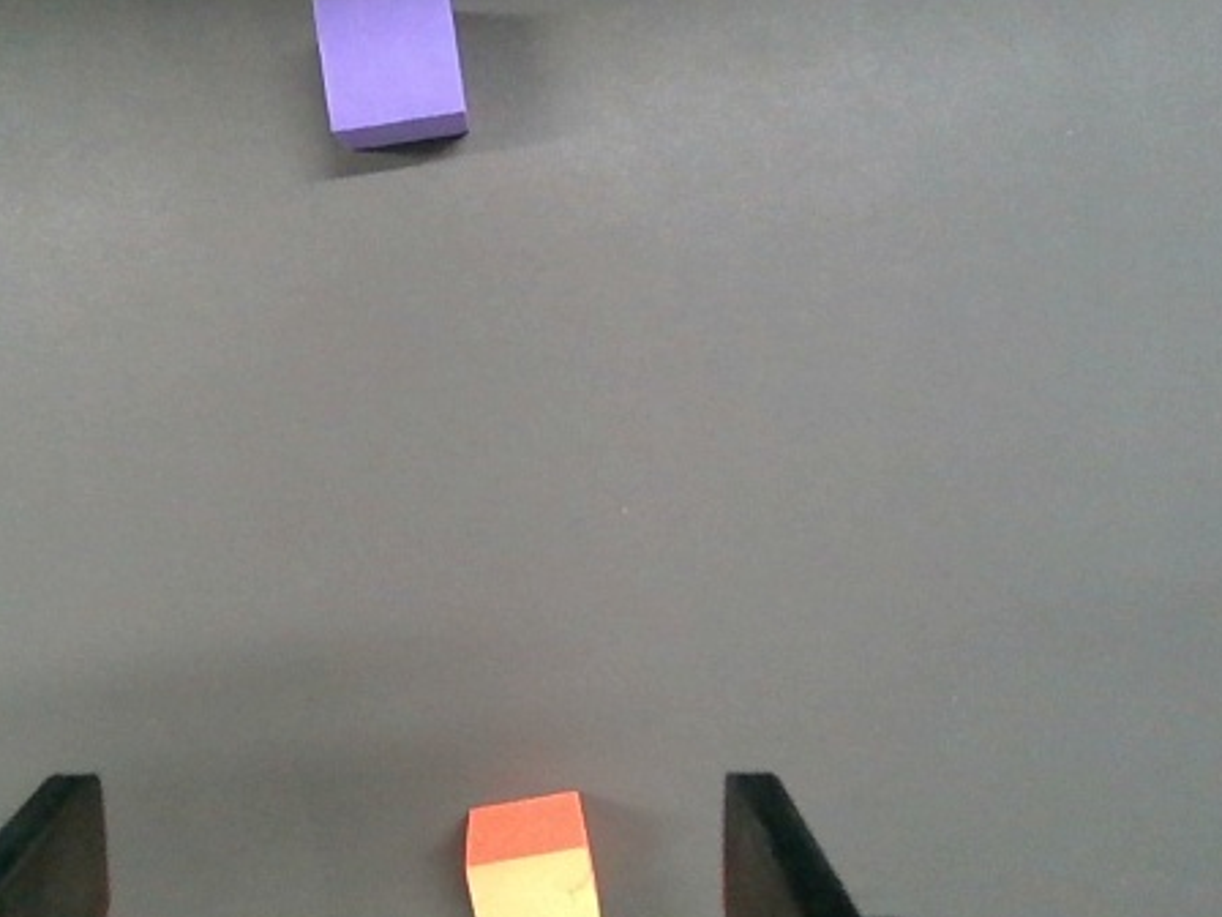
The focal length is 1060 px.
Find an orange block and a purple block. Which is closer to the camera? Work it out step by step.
Orange block: pixel (535, 882), depth ≈ 52.5 cm
Purple block: pixel (391, 58), depth ≈ 47.4 cm
Compare the depths: 47.4 < 52.5
Closer to the camera: purple block
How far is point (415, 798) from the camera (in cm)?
58.0
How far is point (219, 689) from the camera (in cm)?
57.7
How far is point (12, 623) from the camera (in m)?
0.576
